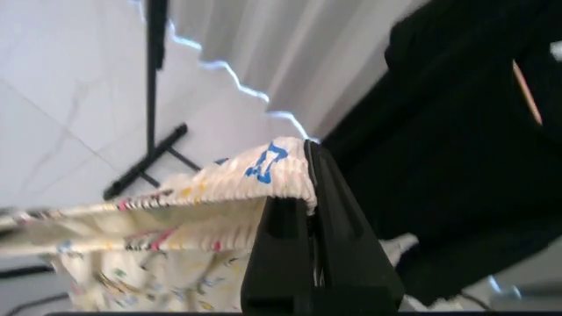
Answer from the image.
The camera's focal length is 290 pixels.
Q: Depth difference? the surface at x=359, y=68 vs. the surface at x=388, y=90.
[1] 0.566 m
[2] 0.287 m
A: 1
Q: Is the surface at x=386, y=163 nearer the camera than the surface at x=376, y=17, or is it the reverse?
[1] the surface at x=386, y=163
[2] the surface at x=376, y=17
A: 1
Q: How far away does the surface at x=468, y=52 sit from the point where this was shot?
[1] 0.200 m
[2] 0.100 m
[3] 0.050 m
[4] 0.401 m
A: 4
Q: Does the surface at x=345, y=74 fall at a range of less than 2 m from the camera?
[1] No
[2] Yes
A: 2
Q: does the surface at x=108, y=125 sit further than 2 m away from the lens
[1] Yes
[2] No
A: 2
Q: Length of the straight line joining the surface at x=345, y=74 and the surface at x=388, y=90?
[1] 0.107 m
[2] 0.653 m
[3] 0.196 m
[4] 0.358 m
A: 2
